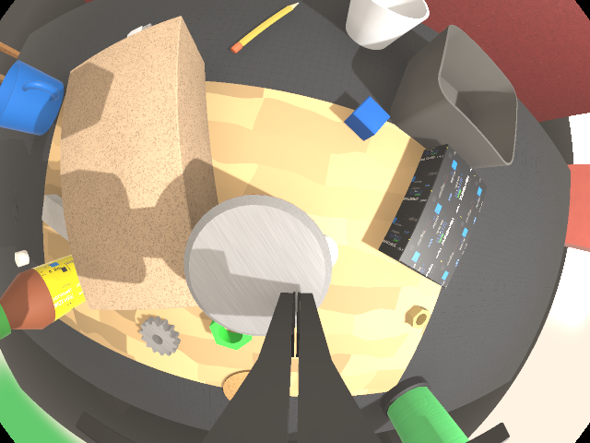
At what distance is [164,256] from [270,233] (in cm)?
8.4

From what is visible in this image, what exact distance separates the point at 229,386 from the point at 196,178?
25.3cm

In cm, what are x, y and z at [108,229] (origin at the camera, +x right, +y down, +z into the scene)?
(-13.0, 0.5, 11.7)

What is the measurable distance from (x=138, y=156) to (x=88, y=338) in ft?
1.047

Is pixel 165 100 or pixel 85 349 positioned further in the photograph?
pixel 85 349

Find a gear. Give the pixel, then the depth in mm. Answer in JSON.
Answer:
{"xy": [163, 331], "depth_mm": 195}

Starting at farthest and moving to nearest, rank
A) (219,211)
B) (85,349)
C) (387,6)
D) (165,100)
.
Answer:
1. (85,349)
2. (387,6)
3. (165,100)
4. (219,211)

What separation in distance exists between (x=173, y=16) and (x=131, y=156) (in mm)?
233

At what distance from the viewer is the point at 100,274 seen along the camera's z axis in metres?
0.119

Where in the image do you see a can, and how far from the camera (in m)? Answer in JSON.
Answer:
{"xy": [254, 260], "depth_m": 0.087}

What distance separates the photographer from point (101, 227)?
0.116 m

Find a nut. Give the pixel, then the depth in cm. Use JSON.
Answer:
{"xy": [229, 337], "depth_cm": 20.6}

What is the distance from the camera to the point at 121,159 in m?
0.113

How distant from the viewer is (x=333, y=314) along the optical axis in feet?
0.741

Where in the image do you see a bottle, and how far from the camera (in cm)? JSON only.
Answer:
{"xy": [61, 290], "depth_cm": 11.4}

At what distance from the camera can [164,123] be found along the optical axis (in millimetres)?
114

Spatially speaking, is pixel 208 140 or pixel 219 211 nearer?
pixel 219 211

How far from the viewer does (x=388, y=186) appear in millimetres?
217

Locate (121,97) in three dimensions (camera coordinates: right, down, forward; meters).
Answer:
(-0.125, -0.089, 0.107)

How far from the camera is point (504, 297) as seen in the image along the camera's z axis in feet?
0.875

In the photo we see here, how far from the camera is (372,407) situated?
0.257 metres

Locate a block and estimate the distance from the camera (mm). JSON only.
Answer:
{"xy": [367, 119], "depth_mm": 179}

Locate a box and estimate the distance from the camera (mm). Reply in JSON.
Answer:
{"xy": [136, 168], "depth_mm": 115}
